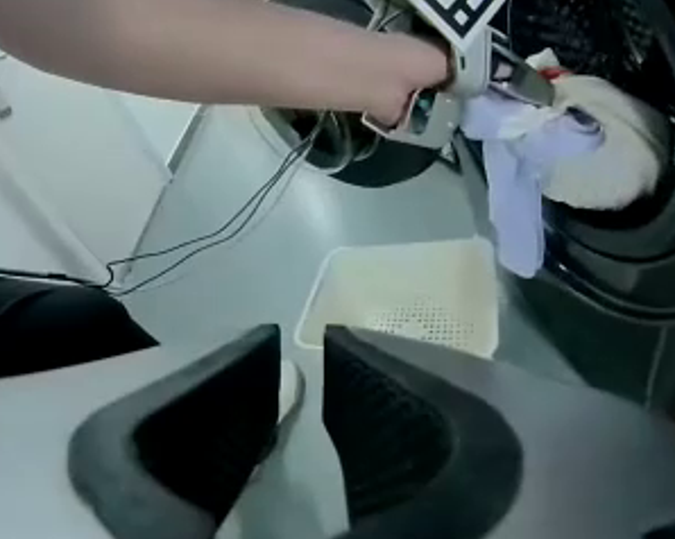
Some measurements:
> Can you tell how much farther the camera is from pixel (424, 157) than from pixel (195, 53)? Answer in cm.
Around 46.1 centimeters.
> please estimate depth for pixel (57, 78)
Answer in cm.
Around 110.1 centimeters.
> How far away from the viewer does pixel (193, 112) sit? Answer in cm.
Around 271.9 centimeters.
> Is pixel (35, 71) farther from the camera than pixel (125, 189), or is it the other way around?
Pixel (125, 189).
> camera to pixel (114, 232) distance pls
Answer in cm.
Around 134.1 centimeters.
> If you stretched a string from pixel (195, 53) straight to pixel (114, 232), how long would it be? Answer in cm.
Around 147.4 centimeters.
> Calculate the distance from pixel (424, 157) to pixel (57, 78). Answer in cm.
Around 168.8 centimeters.
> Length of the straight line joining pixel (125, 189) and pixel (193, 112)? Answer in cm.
Around 163.8 centimeters.
